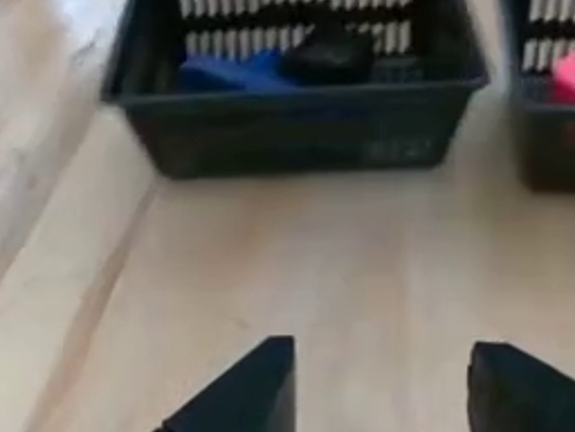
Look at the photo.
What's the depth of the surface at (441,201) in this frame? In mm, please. 303 millimetres
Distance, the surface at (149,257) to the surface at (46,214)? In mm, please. 55 millimetres
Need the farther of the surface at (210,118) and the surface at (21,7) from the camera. the surface at (21,7)
